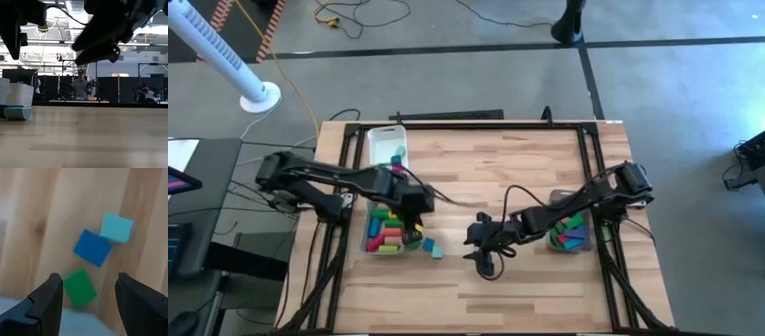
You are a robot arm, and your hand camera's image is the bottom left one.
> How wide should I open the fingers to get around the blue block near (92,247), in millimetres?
About 40 millimetres
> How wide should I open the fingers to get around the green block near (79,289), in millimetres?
About 32 millimetres
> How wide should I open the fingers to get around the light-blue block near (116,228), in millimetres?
About 38 millimetres
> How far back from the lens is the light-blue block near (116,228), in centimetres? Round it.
About 22 centimetres
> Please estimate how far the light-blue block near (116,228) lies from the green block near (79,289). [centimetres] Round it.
About 8 centimetres
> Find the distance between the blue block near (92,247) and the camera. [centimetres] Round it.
About 22 centimetres
